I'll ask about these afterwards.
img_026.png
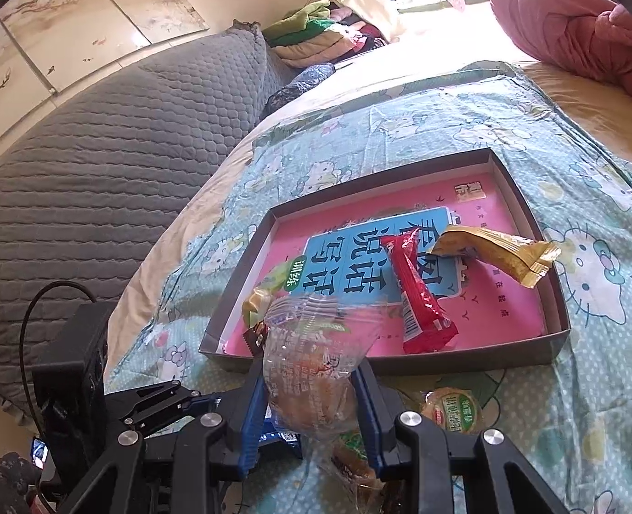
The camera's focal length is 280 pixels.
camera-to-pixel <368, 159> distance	16.3 in
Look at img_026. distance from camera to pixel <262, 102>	46.6 in
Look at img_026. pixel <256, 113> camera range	44.6 in
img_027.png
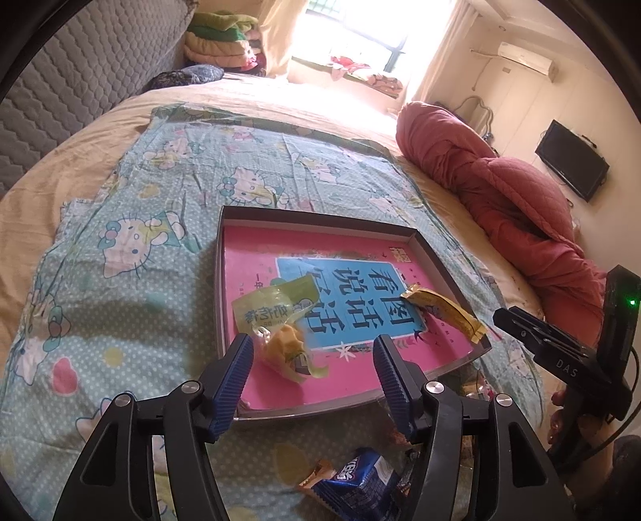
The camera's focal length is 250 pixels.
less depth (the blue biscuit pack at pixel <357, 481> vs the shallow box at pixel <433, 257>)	The blue biscuit pack
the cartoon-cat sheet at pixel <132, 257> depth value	7.8 in
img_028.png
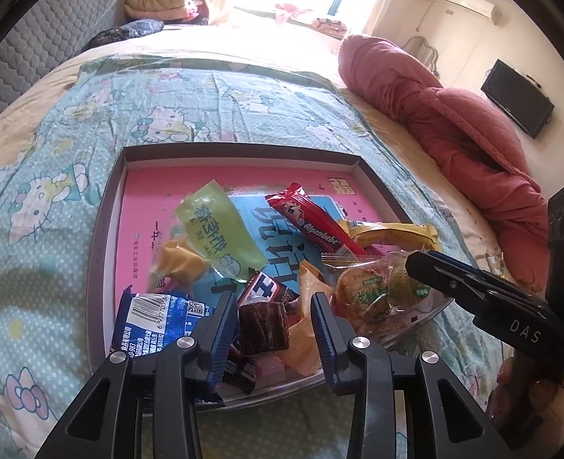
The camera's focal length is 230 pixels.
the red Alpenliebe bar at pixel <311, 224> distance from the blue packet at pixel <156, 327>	5.6 in
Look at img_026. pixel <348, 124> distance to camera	21.7 in
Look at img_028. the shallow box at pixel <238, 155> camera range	9.7 in
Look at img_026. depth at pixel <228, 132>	38.8 in
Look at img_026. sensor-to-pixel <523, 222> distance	7.4 in
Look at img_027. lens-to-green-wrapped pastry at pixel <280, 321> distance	7.6 in
